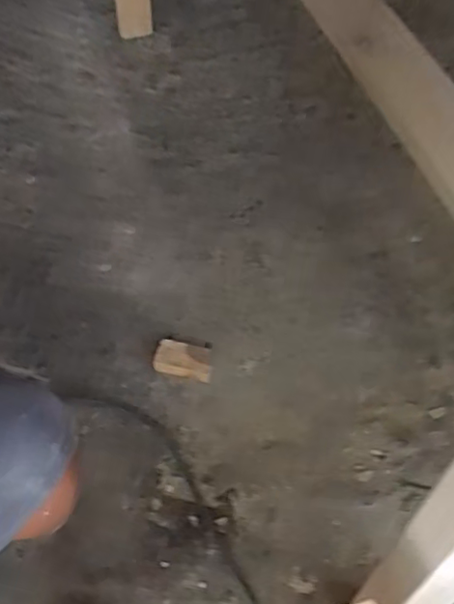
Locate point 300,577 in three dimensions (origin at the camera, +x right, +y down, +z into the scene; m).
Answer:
(0.073, 0.271, 0.561)

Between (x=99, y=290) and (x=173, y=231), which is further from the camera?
(x=173, y=231)

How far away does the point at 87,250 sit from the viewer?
850 millimetres

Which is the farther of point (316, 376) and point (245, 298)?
point (245, 298)

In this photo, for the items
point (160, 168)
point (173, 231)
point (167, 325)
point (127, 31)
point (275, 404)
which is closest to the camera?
point (275, 404)

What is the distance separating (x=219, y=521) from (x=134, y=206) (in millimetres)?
500

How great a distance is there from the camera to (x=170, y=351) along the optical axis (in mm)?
719

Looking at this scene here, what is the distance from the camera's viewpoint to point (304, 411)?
69.1 cm

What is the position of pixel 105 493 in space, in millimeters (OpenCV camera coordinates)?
(-128, 203, 606)

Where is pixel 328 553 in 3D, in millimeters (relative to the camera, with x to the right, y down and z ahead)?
(103, 254, 581)

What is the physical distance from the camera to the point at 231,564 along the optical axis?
0.562 meters

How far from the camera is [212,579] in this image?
0.553 metres

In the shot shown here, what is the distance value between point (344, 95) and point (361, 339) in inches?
17.57

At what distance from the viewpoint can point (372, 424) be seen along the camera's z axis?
68.7 cm

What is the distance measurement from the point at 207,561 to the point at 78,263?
445 millimetres

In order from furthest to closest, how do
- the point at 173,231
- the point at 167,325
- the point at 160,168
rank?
1. the point at 160,168
2. the point at 173,231
3. the point at 167,325

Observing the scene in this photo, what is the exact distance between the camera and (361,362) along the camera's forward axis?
0.749 meters

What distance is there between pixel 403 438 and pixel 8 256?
56.3cm

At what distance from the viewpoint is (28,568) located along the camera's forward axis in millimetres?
551

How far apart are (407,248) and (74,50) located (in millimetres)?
689

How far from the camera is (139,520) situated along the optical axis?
59.1 cm

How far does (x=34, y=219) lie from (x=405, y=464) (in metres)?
0.612

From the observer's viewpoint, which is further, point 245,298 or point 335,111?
point 335,111
